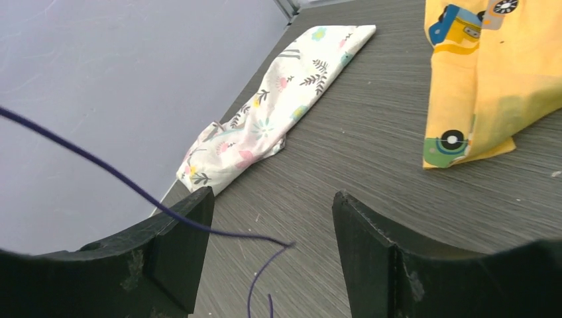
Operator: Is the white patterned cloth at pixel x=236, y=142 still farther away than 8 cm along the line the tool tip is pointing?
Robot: yes
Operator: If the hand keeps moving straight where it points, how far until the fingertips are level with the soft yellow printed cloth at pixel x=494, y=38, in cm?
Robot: 16.8 cm
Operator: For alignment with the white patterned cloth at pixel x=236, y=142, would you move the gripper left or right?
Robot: left
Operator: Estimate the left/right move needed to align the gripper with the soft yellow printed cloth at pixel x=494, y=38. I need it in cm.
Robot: right 20.0 cm
